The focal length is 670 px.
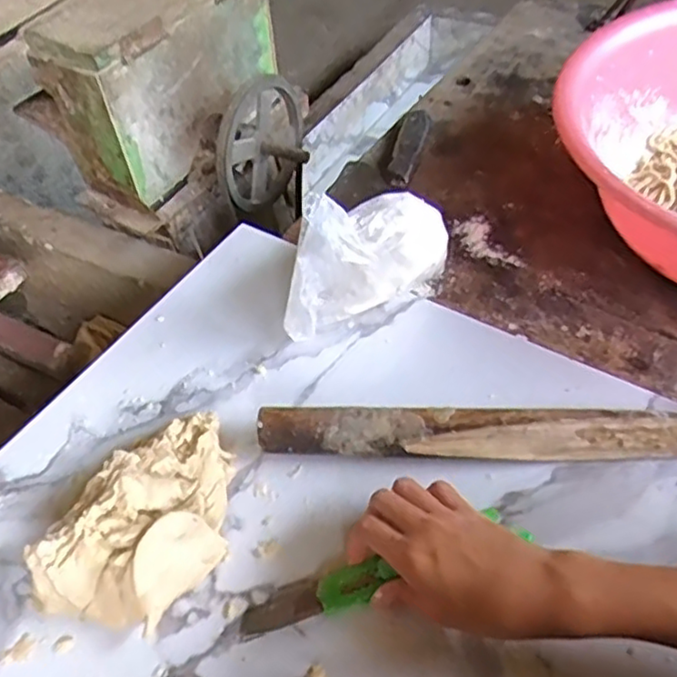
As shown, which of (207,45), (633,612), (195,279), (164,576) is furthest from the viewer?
(207,45)

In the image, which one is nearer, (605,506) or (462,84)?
(605,506)

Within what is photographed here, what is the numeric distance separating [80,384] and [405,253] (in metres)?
0.30

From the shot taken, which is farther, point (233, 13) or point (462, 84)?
point (233, 13)

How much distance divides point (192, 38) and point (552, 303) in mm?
641

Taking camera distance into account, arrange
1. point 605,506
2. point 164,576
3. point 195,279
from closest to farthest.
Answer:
1. point 164,576
2. point 605,506
3. point 195,279

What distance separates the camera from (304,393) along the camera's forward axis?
0.54m

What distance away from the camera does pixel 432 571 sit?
0.38m

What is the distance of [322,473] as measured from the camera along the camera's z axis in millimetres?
493

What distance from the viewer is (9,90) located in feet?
4.97

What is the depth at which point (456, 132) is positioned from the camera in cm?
76.9

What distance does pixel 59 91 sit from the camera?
0.88m

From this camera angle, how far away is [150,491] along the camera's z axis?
0.44 m

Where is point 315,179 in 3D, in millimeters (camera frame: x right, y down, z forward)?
(-69, -480, 2023)

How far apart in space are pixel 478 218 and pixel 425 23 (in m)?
1.92

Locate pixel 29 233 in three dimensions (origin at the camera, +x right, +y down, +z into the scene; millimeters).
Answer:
(-482, -163, 1044)

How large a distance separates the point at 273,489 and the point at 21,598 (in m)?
0.18

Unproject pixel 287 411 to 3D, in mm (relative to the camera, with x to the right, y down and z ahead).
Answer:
(-37, 53, 488)

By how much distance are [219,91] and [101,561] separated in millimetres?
796

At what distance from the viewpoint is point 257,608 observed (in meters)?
0.43

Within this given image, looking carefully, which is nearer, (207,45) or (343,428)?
(343,428)

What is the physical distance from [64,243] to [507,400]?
77.2 cm

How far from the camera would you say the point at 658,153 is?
69.2 cm
